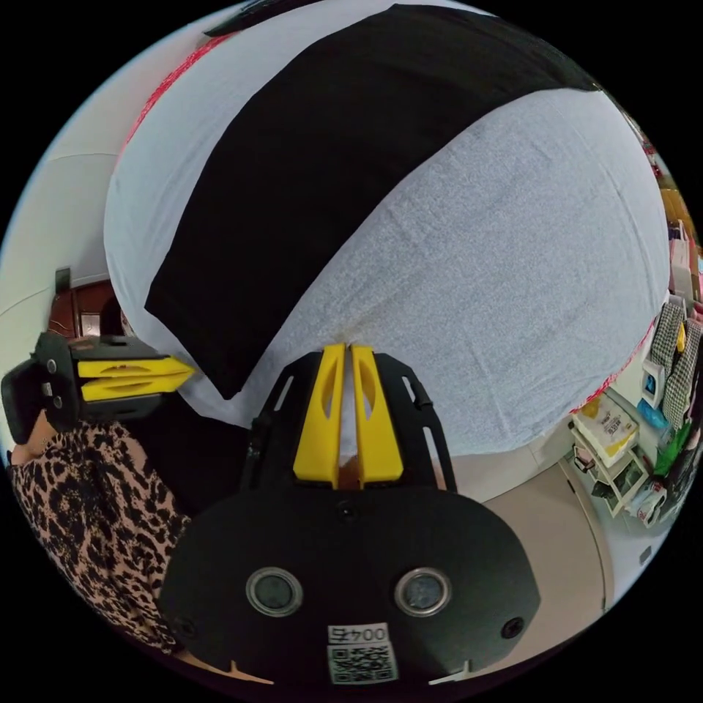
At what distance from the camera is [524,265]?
0.485ft

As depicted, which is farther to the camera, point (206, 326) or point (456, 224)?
point (206, 326)

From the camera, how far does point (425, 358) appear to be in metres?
0.21

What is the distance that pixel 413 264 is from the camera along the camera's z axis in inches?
6.94

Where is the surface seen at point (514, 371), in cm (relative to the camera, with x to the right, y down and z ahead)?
(19.0, 1.6, 19.1)

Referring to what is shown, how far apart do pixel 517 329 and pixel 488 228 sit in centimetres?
10.8

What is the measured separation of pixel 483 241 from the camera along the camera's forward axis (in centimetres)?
15.1

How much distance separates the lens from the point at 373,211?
0.529ft

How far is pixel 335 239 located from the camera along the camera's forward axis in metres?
0.18

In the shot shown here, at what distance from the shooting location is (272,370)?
25.4cm

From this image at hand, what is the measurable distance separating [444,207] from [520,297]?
4.62 inches

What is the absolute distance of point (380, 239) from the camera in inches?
6.78

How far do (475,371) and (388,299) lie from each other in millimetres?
126

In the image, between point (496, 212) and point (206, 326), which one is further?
point (206, 326)

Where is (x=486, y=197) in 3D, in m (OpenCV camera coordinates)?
(0.130, -0.153, 0.132)

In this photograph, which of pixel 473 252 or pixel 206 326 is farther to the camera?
pixel 206 326

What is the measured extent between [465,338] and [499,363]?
0.05 m

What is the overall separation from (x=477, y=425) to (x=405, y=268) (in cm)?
21.3

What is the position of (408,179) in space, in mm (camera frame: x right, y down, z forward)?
(55, -165, 143)

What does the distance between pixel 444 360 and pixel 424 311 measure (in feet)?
0.19

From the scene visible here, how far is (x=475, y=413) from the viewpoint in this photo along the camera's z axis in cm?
22.2
